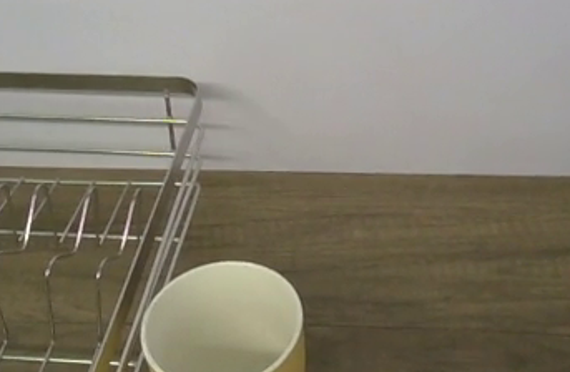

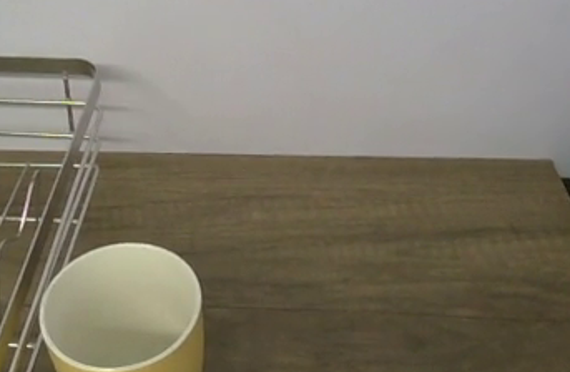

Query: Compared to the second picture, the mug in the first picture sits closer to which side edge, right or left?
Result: right
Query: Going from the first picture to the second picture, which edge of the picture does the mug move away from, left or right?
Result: right
